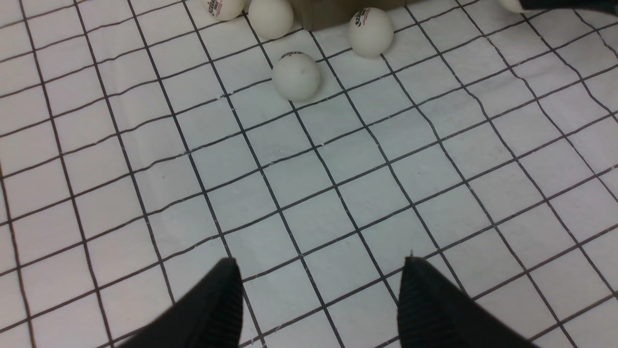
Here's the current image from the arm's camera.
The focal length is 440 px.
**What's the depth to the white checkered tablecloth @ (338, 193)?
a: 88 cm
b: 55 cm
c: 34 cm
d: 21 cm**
c

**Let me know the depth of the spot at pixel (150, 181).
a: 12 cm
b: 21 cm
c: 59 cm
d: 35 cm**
d

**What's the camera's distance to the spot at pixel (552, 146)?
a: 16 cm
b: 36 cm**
b

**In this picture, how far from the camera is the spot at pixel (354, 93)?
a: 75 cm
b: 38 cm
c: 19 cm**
b

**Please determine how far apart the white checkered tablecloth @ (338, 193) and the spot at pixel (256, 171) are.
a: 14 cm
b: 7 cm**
b

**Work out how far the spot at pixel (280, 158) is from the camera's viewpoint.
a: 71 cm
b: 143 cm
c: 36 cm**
c

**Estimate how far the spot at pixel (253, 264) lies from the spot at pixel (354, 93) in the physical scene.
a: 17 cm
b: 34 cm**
a

